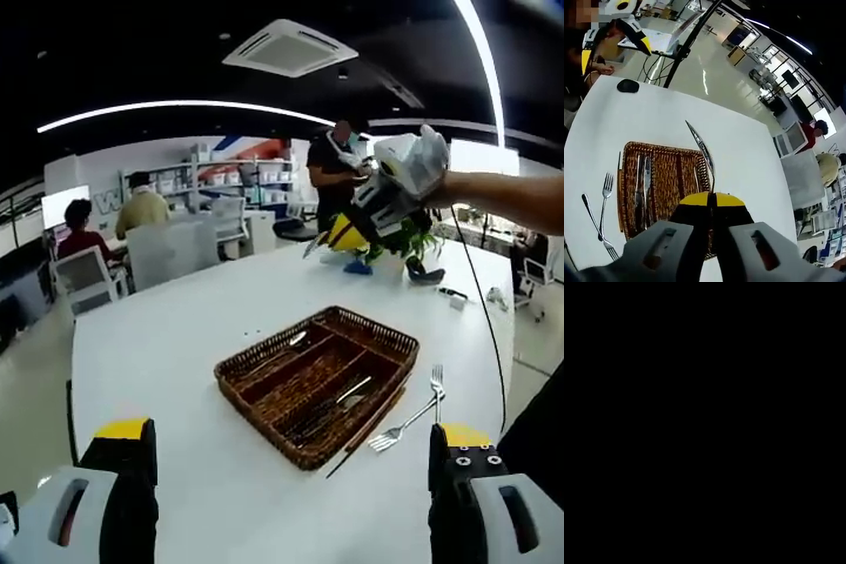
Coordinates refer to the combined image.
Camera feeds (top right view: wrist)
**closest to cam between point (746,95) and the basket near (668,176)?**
the basket near (668,176)

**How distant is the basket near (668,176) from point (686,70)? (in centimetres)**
~271.2 cm

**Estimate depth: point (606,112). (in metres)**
~0.329 m

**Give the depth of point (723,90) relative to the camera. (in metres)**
~2.838 m

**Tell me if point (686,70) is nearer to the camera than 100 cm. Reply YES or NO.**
NO

